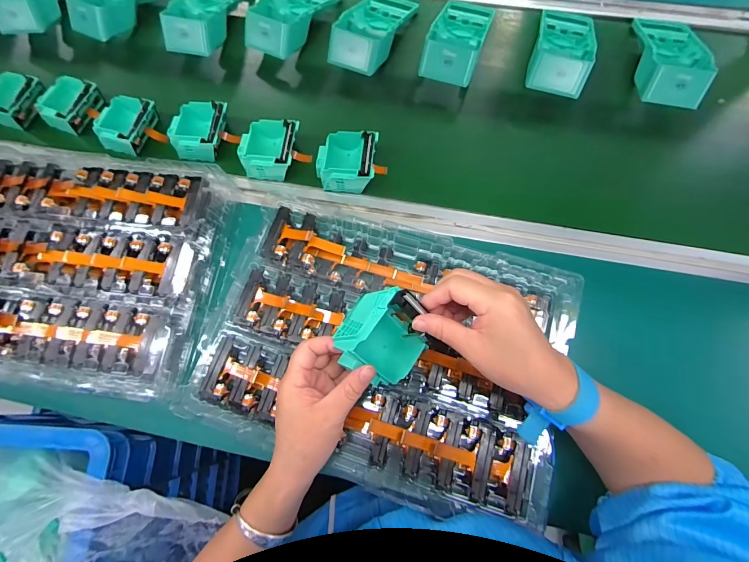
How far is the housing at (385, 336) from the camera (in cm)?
32.2
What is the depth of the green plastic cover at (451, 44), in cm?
53.8
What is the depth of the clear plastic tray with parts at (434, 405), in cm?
38.1
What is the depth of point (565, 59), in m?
0.498
